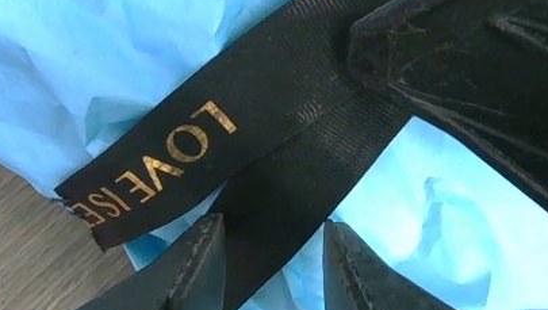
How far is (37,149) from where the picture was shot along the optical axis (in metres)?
0.148

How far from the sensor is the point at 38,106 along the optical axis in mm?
141

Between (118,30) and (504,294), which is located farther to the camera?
(504,294)

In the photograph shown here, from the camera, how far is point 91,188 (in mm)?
147

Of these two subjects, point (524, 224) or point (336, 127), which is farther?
point (524, 224)

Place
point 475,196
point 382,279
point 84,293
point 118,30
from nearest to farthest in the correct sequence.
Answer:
point 382,279, point 118,30, point 475,196, point 84,293

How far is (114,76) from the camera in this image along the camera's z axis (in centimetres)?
13.4

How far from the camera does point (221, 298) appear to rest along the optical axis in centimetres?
14.2

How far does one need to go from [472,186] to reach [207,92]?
0.076 metres

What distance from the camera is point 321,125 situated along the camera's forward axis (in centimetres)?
13.2

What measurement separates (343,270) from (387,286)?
0.012 m

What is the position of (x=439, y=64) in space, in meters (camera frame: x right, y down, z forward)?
(0.030, -0.016, 0.104)

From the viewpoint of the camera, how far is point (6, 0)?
0.129m

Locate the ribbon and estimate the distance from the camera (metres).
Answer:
(249,122), 0.132 metres

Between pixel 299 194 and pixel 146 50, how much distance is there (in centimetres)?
4.8

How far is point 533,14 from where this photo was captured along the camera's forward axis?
0.087 m

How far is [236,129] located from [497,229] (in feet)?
0.255

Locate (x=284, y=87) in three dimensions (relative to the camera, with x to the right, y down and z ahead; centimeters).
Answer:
(0.2, -1.5, 13.0)
